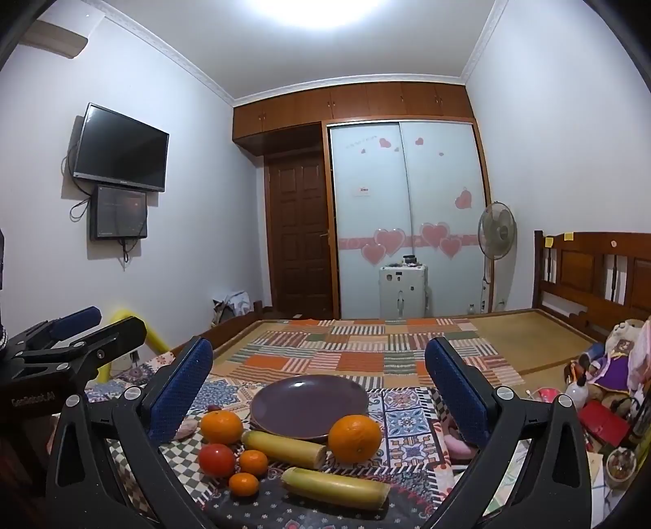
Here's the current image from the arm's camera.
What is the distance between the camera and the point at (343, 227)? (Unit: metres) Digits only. 2.278
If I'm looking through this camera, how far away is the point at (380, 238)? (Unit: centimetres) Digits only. 220.6
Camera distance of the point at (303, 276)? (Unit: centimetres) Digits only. 299.6
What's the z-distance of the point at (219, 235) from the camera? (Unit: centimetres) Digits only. 222.4
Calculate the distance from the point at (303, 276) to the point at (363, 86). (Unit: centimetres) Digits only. 225.5
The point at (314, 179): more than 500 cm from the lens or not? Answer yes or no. No
